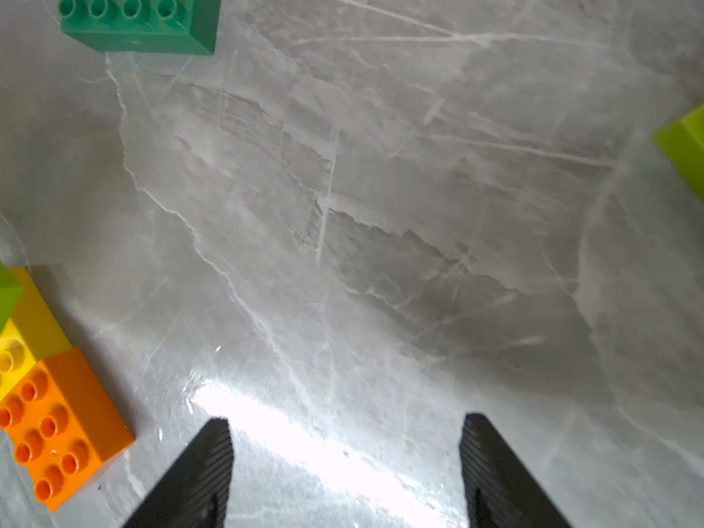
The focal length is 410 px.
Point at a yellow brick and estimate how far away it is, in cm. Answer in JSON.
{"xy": [33, 339], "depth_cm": 17.5}
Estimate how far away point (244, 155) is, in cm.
17.3
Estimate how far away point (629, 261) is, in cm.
13.8
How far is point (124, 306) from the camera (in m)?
0.183
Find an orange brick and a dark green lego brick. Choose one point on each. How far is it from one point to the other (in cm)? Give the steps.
Orange brick: at (65, 426), depth ≈ 16.4 cm
Dark green lego brick: at (141, 3), depth ≈ 16.4 cm
Difference in the image plane ≈ 16.3 cm
Depth difference = 16.4 − 16.4 = 0.0 cm
Distance = √(difference in the image plane² + depth difference²) = √(16.3² + 0.0²) = 16.3 cm
